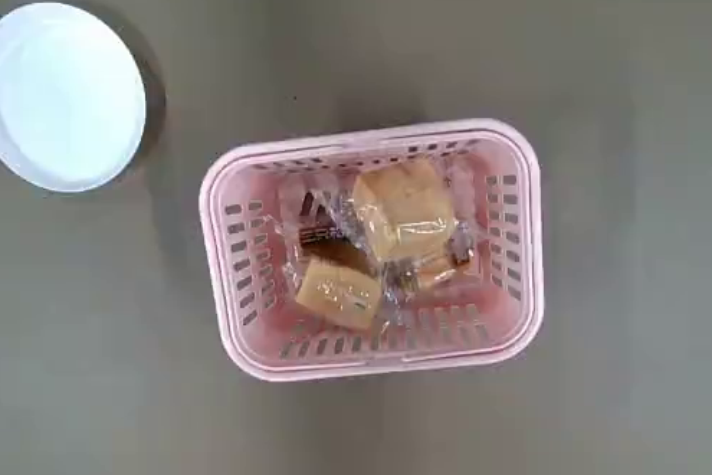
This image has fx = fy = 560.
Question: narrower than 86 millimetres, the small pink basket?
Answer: Nope.

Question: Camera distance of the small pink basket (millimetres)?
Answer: 553 millimetres.

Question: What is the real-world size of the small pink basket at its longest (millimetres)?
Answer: 274 millimetres.

